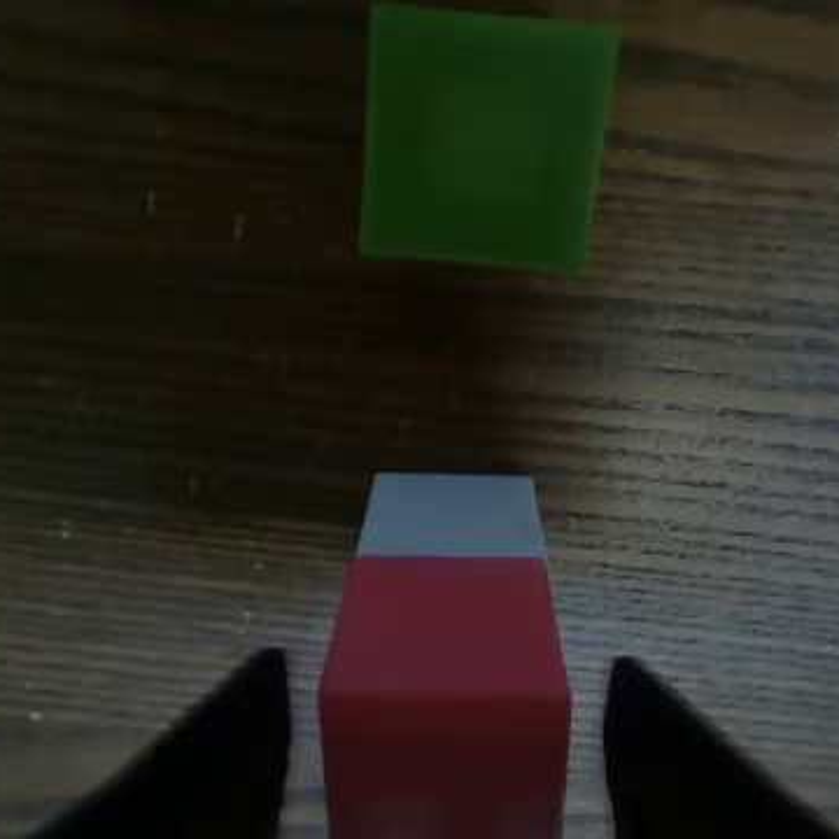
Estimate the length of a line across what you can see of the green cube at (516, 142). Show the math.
True span ≈ 2.6 cm
Edges: (368, 129), (603, 151)
Apparent span = √((603 - 368)² + (151 - 129)²) = 236 px
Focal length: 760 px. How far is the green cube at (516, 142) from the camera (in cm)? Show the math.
Depth = focal length × true span / apparent span = 760 × 2.6 / 236 = 8.4 cm
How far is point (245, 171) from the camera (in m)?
0.109
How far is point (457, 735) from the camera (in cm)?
7.6
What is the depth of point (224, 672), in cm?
14.0
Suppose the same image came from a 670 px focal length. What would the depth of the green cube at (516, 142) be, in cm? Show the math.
Depth = focal length × true span / apparent span = 670 × 2.6 / 236 = 7.4 cm
